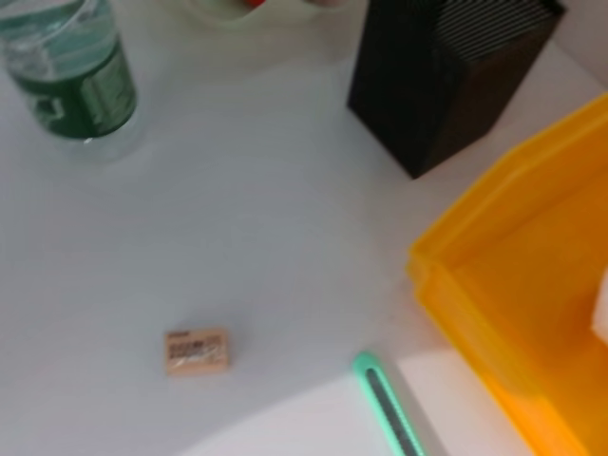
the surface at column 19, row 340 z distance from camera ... 11.9 inches
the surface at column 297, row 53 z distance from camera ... 15.9 inches
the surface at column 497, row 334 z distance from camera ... 10.5 inches
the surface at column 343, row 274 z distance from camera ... 13.2 inches
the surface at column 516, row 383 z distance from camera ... 10.4 inches
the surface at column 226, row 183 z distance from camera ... 13.9 inches
